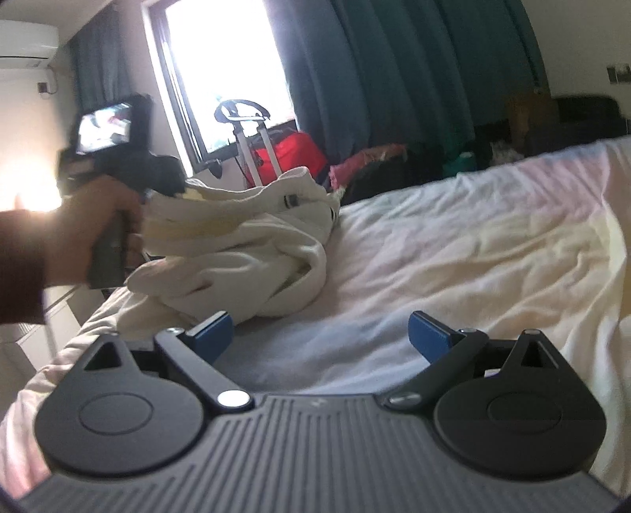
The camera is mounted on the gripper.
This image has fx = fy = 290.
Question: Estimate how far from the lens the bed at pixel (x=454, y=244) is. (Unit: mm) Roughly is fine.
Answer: 332 mm

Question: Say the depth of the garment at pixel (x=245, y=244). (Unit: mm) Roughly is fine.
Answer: 350 mm

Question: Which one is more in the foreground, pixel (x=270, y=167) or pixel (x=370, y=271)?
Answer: pixel (x=370, y=271)

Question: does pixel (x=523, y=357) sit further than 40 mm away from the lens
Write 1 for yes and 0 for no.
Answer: 1

